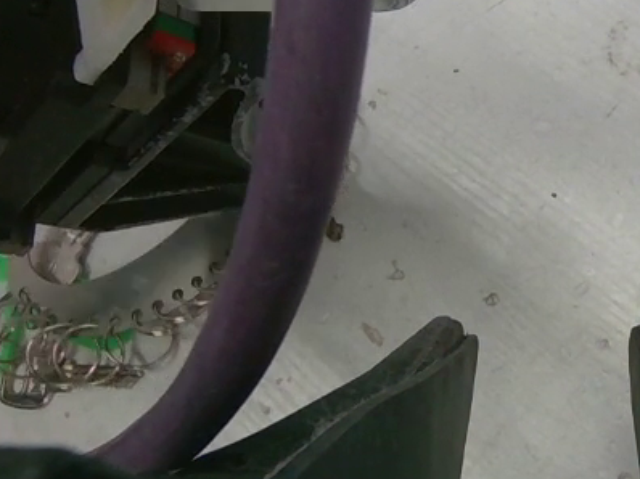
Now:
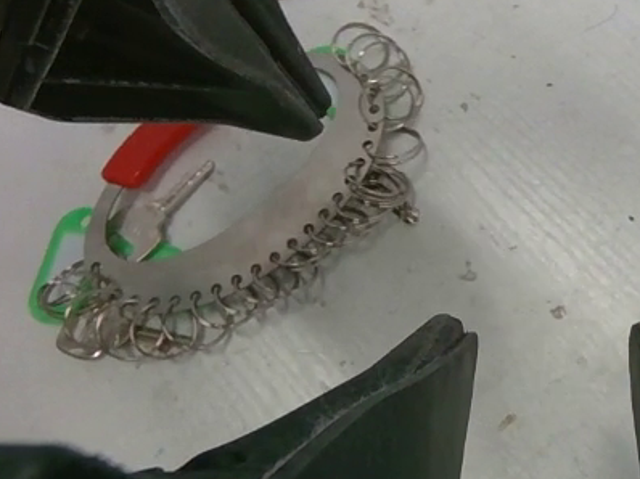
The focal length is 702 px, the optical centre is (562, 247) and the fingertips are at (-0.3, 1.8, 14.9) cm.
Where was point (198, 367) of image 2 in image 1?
[146, 389]
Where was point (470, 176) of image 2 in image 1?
[386, 174]
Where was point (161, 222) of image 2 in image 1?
[79, 253]
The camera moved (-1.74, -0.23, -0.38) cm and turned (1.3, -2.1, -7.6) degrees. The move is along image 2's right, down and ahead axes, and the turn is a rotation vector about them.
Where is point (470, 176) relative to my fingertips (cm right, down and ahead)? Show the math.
Match in image 1: (386, 174)
Lens distortion: small
With the camera's turn undone = (386, 174) rotated by (-1.3, 2.1, 7.6) degrees = (423, 170)
Parallax in x = 423 - 470 = -47 px
Pixels from centre = 423 - 562 = -139 px
Depth = (focal length × move right - pixels from centre × move ahead) / parallax = (702 × (-1.74) - (-139) × (-0.38)) / (-47) = (-1221.48 - 52.82) / (-47) = -1274.3 / (-47) = 27.1 cm
Right of the camera = (x - centre x) × depth / focal length = (470 - 562) × 27.1 / 702 = -3.6 cm
Down from the camera = (y - centre y) × depth / focal length = (176 - 247) × 27.1 / 702 = -2.7 cm
Offset = (right, down, depth) - fingertips = (-3.6, -2.7, 27.1) - (-0.3, 1.8, 14.9) = (-3.3, -4.5, 12.2) cm
If I closed now, would that point be between the fingertips? no
